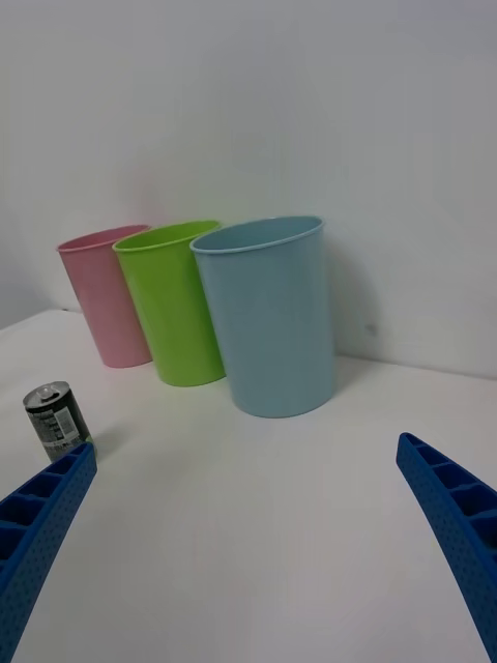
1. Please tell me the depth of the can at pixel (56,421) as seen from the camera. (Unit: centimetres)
Around 46 centimetres
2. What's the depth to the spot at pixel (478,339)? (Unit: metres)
Around 0.50 metres
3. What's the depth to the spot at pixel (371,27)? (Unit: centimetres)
Around 43 centimetres
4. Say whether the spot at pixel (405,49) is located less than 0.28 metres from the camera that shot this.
Nope
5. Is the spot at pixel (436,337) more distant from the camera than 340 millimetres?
Yep
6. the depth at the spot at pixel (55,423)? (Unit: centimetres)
Around 46 centimetres
